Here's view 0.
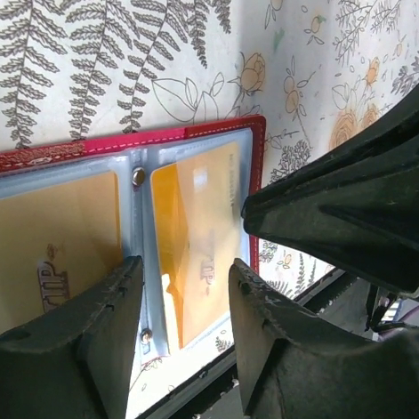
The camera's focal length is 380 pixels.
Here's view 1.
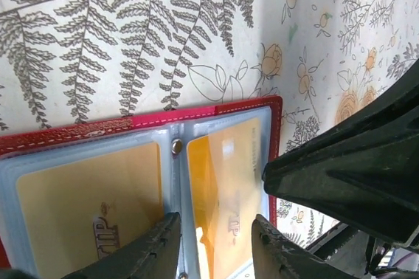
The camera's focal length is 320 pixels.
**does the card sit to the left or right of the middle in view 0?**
Left

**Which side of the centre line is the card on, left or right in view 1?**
Left

